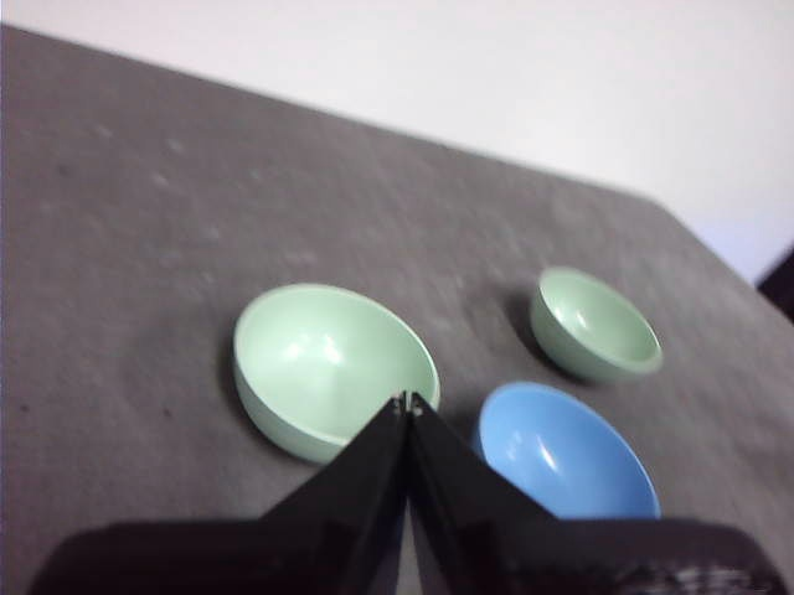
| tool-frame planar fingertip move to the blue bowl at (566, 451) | 0.121 m to the right, then 0.191 m down |
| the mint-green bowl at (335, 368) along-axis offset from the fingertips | 0.269 m |
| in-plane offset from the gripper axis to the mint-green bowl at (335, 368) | 0.054 m to the left, then 0.125 m down |
